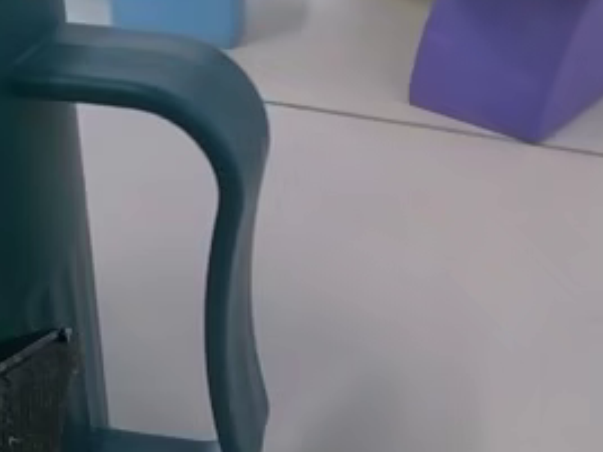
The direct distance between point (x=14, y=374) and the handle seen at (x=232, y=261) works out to 1.6 in.
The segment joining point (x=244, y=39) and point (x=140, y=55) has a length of 9.6 in.
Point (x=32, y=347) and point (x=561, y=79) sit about 8.7 in from each other.
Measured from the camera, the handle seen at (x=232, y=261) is 4.6 in away.
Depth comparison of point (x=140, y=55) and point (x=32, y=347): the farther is point (x=140, y=55).
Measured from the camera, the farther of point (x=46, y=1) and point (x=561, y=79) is point (x=561, y=79).
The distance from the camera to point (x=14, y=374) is 3.1 in.
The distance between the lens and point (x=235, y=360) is 4.6 in.
